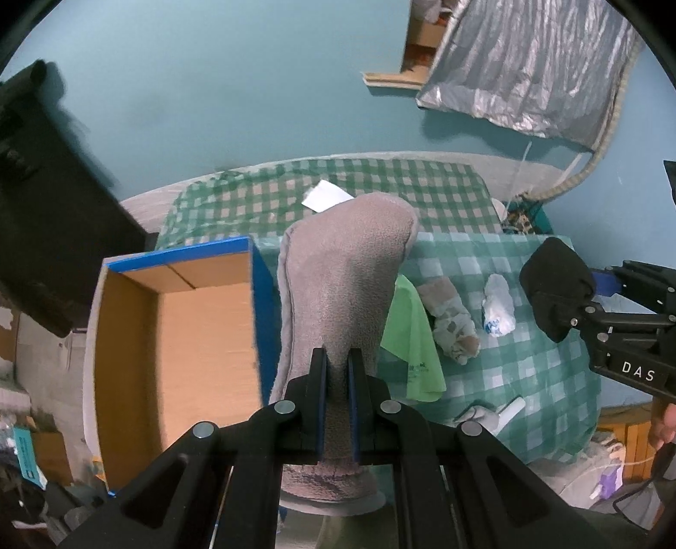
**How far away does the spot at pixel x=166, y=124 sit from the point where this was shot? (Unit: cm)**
Roughly 58.9 cm from the viewpoint.

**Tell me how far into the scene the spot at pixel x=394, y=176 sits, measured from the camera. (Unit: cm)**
It's roughly 87.1 cm from the lens.

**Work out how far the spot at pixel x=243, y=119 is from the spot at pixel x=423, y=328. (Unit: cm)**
roughly 74.5 cm

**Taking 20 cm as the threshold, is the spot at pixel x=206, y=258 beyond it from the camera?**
yes

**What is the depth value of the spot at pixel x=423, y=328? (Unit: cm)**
Looks like 32.2 cm.

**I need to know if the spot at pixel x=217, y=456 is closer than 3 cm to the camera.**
no

